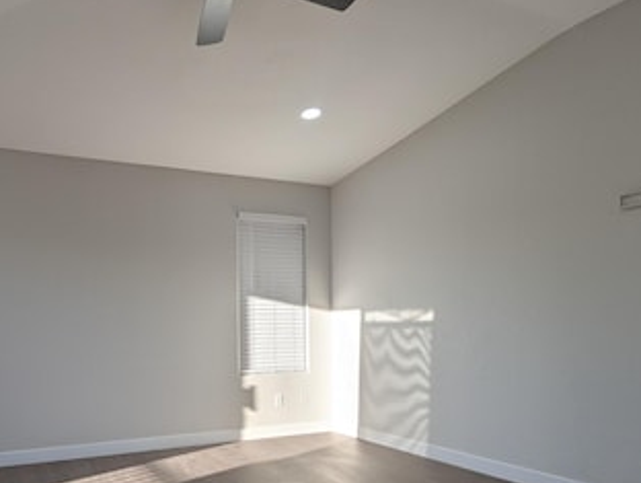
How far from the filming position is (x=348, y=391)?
5.80 metres

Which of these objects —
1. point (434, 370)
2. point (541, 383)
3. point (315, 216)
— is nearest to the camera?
point (541, 383)

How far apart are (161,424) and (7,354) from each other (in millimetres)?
1537

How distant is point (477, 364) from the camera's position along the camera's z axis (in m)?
4.58

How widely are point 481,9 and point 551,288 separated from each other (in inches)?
72.8

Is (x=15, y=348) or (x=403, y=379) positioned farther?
(x=403, y=379)

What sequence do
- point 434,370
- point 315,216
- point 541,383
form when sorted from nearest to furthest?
point 541,383, point 434,370, point 315,216

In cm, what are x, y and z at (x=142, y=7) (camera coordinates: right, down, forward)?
(-100, -126, 317)

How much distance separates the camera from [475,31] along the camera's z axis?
4.11 m

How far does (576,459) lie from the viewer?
390 centimetres

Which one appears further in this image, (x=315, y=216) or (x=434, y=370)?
(x=315, y=216)

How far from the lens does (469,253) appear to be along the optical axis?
4.78 metres

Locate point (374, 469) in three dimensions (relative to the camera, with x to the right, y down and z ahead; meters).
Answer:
(0.43, 1.87, 4.44)

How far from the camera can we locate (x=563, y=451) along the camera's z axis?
3967 mm

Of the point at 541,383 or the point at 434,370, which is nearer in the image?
the point at 541,383

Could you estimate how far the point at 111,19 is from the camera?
126 inches

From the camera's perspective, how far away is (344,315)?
5.94 m

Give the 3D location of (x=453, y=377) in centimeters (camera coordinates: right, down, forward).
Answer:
(106, 116, 476)

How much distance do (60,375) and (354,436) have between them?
3023 mm

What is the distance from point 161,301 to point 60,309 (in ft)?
3.05

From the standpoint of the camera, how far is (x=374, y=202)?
5.74 metres

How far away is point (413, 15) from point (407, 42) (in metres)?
0.26

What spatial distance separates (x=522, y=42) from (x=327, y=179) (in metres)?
2.29
